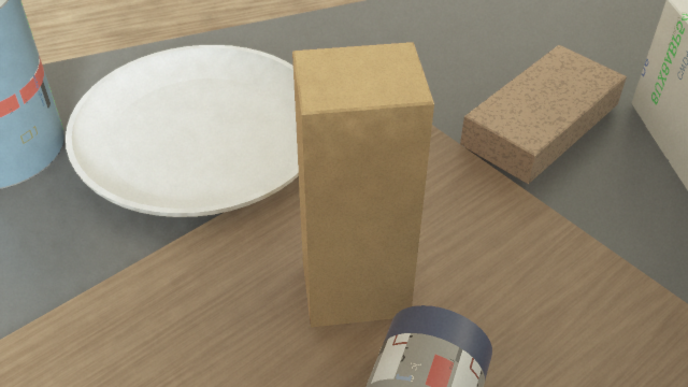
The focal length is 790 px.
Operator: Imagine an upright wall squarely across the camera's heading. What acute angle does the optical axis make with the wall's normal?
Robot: Roughly 45 degrees.
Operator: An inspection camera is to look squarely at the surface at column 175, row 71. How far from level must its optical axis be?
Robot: Roughly 69 degrees.
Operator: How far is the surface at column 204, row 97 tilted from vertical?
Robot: Roughly 90 degrees.
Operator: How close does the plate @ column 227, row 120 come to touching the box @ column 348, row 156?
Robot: Roughly 4.2 cm.
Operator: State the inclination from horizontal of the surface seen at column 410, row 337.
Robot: Roughly 27 degrees.
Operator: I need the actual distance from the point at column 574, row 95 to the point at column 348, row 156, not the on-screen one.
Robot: Roughly 21.9 cm.
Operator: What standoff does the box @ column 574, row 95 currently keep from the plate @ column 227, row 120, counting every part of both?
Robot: Roughly 8.0 cm.
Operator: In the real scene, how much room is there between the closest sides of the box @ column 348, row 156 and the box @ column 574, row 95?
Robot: Roughly 9.1 cm.
